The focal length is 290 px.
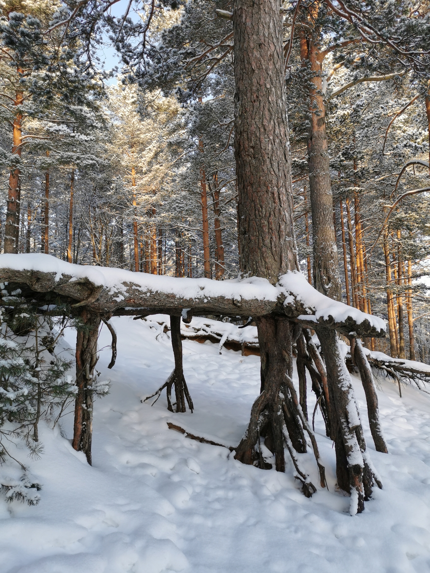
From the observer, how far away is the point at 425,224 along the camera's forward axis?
11094mm

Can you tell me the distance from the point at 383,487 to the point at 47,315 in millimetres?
3199

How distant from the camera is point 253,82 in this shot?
3.12 metres

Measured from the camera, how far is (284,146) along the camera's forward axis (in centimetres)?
314

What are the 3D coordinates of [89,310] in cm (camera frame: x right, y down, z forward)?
(-100, 19, 232)

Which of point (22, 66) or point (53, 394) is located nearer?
point (53, 394)

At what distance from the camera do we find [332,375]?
2703 millimetres

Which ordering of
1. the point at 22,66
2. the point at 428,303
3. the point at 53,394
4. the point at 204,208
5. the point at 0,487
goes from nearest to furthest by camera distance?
the point at 0,487 < the point at 53,394 < the point at 22,66 < the point at 204,208 < the point at 428,303

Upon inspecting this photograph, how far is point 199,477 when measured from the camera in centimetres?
253

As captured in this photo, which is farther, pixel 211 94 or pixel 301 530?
pixel 211 94

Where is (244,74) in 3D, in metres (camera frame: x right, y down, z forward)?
(0.32, -2.30, 3.16)

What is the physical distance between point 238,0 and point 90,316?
151 inches

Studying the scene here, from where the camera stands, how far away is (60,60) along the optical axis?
4.42 metres

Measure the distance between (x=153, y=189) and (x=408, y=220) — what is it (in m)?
11.8

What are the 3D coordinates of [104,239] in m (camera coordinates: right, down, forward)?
(-3.33, -1.43, 8.76)

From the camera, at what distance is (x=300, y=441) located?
2.97 m

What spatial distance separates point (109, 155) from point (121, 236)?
15.7ft

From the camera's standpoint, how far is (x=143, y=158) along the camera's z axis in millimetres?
14695

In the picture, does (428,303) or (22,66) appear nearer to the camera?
(22,66)

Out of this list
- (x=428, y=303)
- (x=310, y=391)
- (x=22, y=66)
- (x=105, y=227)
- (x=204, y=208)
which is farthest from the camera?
(x=428, y=303)

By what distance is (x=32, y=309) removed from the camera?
218 cm

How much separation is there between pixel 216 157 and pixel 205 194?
2537 millimetres

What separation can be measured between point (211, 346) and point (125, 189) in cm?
1031
